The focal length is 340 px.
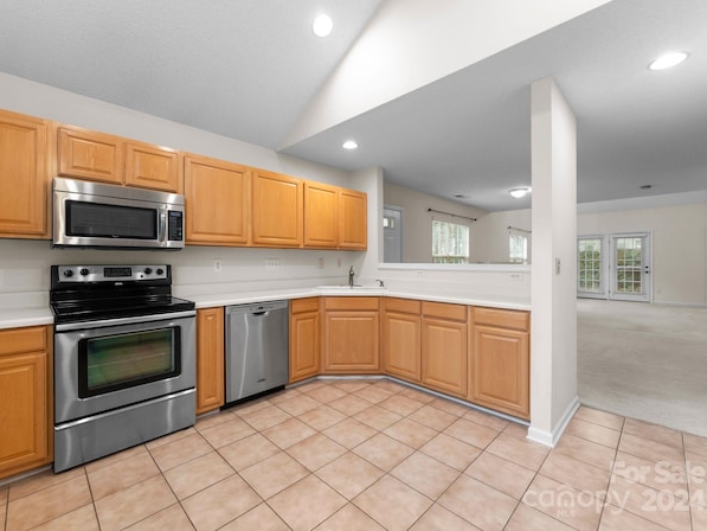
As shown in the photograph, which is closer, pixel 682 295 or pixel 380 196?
pixel 380 196

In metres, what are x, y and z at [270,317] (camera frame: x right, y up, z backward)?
(-0.74, -0.46, -2.99)

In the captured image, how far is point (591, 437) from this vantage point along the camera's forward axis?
7.70 feet

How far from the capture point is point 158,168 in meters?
2.59

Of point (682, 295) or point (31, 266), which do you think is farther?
point (682, 295)

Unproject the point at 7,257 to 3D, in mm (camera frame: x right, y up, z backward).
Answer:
(-2286, 51, -2225)

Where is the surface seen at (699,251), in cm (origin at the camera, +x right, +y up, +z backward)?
(850, 34, -832)

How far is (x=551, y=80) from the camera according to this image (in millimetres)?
2239

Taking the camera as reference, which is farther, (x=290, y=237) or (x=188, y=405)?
(x=290, y=237)

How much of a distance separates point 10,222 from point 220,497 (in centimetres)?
203

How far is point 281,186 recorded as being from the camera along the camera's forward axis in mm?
3375

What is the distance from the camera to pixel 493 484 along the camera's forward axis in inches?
73.2

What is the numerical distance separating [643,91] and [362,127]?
2.10 meters

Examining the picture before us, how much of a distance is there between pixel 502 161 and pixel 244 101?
10.1 ft

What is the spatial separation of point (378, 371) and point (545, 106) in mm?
2662

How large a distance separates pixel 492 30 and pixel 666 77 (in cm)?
131

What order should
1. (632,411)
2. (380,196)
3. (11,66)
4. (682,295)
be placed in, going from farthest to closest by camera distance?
(682,295) > (380,196) > (632,411) > (11,66)

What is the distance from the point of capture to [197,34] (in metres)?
2.41

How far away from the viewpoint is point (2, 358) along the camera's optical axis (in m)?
1.81

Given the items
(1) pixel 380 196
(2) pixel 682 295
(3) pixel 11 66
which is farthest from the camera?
(2) pixel 682 295

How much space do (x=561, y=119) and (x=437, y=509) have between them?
2.62 metres

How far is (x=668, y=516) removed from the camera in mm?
1620

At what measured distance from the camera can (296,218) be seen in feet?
11.5
